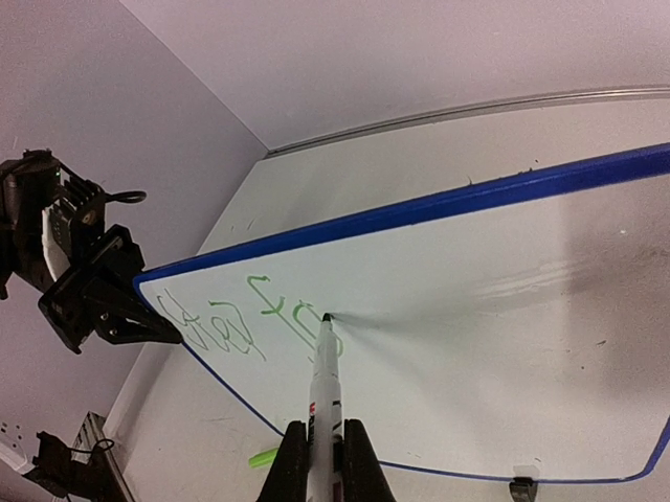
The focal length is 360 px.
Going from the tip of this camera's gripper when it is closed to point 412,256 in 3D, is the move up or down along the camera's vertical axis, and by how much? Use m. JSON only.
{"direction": "up", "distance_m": 0.050}

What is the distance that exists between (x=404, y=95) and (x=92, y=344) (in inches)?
29.83

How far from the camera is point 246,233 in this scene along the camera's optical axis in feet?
2.15

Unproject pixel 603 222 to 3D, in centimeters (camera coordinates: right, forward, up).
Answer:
(6.8, 7.1, 0.7)

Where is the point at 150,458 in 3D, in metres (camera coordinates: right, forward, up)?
(-0.272, 0.446, -0.318)

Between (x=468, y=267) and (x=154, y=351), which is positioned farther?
(x=154, y=351)

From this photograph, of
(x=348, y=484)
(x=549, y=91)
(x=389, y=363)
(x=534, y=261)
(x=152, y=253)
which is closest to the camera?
(x=348, y=484)

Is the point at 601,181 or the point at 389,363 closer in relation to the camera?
the point at 601,181

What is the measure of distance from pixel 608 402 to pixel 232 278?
17.3 cm

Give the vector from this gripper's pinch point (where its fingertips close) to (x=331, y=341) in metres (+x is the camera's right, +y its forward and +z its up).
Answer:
(-0.001, 0.037, 0.018)

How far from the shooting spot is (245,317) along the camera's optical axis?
17.8 centimetres

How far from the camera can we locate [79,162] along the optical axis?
578mm

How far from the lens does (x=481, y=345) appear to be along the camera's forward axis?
0.12 m

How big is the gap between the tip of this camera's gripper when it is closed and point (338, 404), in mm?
11

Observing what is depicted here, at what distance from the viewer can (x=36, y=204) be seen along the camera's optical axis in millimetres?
231

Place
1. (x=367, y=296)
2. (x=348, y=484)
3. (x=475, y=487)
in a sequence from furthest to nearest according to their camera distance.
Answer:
(x=475, y=487)
(x=367, y=296)
(x=348, y=484)

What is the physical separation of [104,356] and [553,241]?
0.79m

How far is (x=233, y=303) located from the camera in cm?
17.4

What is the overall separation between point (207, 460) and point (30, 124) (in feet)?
2.18

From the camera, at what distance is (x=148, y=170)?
68.5cm

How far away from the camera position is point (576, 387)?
110 millimetres

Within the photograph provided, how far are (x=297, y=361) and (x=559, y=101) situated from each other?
457mm

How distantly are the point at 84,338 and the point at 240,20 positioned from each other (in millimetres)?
574

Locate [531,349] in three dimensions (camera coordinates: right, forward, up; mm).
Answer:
(71, 109, -34)

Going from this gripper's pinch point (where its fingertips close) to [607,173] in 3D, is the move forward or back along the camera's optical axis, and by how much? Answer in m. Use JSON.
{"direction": "back", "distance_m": 0.031}

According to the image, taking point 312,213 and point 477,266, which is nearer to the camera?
point 477,266

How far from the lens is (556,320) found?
9.7 centimetres
